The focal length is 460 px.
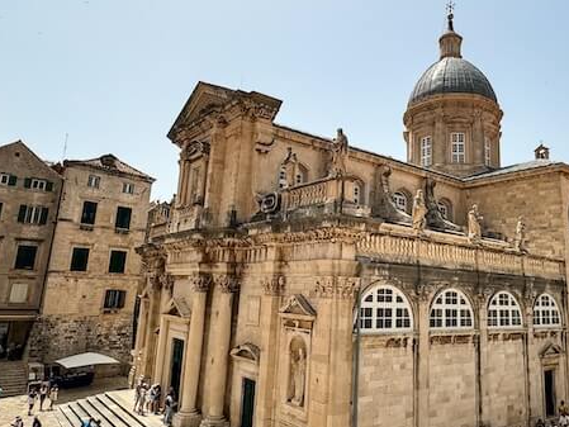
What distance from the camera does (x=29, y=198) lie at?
1409 inches

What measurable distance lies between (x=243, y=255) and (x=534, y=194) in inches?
621

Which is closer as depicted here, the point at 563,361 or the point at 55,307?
the point at 563,361

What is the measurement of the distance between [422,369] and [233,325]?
816cm

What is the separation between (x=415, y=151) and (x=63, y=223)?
84.2 ft

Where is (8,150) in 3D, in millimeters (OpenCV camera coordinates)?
(-18817, -4580, 35466)

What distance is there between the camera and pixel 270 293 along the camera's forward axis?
57.1 feet

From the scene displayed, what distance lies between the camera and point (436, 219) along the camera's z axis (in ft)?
69.2

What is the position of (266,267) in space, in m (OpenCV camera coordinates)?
(-0.50, 2.03, 17.88)

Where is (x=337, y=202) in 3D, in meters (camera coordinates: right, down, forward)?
(1.87, -0.41, 15.04)

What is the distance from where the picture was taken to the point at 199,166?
2349cm

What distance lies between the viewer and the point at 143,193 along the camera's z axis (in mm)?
38479

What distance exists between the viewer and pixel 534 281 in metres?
20.5

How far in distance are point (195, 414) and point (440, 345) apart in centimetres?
1048

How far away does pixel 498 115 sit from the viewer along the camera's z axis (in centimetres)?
3140

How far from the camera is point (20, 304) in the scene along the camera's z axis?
3480 cm

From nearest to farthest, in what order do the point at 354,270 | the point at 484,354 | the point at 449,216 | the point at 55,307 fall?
the point at 354,270 < the point at 484,354 < the point at 449,216 < the point at 55,307

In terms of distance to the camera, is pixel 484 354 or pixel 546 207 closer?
pixel 484 354

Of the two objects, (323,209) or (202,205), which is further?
(202,205)

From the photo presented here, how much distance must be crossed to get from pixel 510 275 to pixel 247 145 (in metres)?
13.2

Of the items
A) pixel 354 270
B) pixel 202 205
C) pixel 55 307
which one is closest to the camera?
pixel 354 270

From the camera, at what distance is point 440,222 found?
20991mm

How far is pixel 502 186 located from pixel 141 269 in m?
25.4
